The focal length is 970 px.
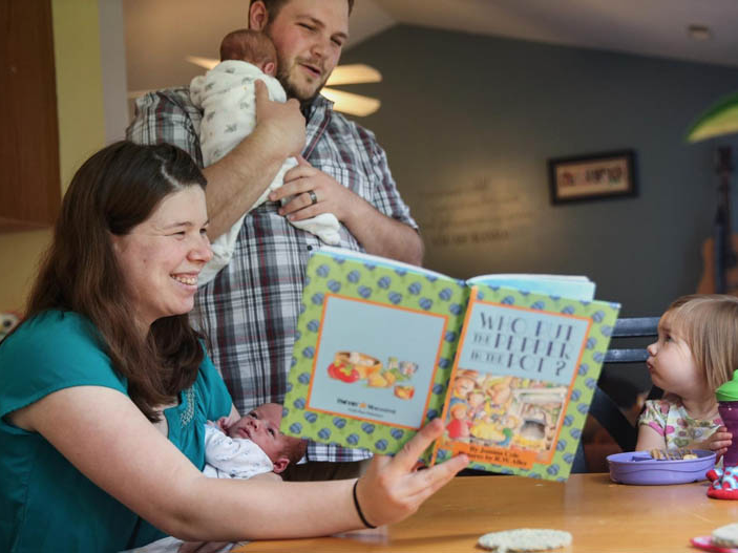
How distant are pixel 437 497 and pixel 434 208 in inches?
244

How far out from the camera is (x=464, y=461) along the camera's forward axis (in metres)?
1.05

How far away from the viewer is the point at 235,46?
84.8 inches

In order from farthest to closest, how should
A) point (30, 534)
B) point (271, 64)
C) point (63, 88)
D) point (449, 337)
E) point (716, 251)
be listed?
point (716, 251) → point (63, 88) → point (271, 64) → point (30, 534) → point (449, 337)

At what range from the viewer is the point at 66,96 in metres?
2.98

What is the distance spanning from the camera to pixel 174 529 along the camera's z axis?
1.14m

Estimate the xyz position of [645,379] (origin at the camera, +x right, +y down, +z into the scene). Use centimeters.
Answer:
(58, 22, 202)

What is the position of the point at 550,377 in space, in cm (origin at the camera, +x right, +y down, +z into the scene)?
(20, 11, 104)

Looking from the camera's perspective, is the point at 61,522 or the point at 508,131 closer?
the point at 61,522

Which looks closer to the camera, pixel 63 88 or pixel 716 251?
pixel 63 88

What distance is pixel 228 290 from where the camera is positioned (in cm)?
200

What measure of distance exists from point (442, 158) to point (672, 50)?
1.85 meters

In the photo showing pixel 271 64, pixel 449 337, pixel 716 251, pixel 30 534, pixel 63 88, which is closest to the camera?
pixel 449 337

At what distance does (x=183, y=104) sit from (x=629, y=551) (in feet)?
4.83

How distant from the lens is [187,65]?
3.14 metres

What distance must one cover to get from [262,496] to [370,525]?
13 centimetres

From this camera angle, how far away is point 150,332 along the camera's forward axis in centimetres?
150

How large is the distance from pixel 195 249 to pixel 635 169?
5.89 meters

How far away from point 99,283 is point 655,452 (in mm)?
836

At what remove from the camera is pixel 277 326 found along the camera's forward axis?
1.98m

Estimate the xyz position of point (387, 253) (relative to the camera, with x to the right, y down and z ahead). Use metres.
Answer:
(0.04, -0.05, 2.15)

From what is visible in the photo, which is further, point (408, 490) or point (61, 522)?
point (61, 522)

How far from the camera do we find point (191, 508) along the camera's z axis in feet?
3.67
